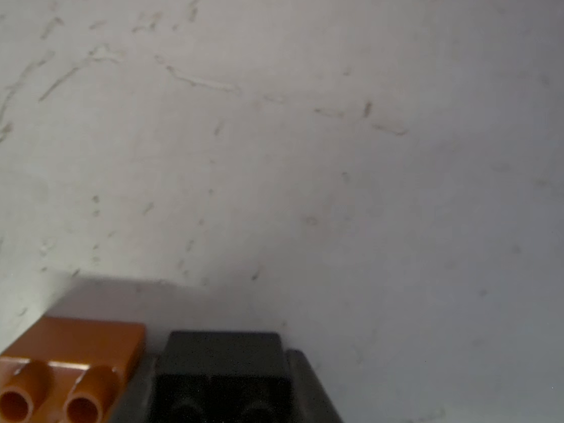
nearer to lens (the black square studded plastic brick at <223, 381> / point <539, 206>): black square studded plastic brick at <223, 381>
nearer to lens (point <424, 191> / the orange-brown square studded plastic brick at <68, 370>): orange-brown square studded plastic brick at <68, 370>
nearer to lens (point <461, 362> / point <226, 148>): point <226, 148>
